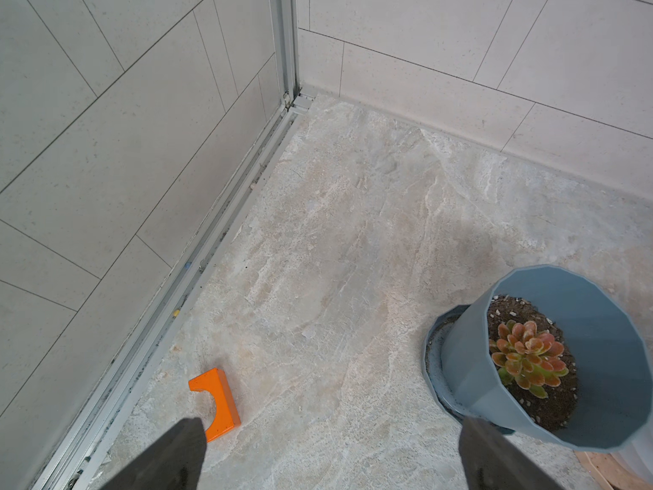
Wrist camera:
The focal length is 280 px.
The distance from the gripper fingertips to the blue pot seen at (599, 316) is what?
a) 297 mm b) 559 mm
a
